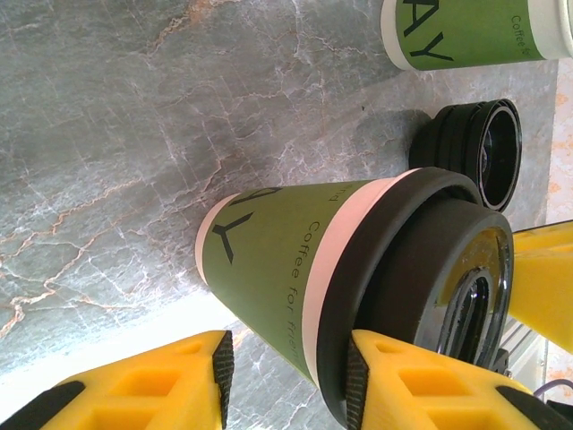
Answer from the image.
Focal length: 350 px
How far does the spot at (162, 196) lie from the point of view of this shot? 16.8cm
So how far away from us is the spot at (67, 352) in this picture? 15.1cm
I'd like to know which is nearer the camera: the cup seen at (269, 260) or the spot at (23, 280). the cup seen at (269, 260)
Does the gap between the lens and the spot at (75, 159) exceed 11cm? yes
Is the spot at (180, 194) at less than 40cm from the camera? yes
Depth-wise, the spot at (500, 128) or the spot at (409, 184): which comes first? the spot at (409, 184)
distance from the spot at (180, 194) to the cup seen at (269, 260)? 7.7cm
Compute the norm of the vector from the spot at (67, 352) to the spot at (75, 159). 8.3cm
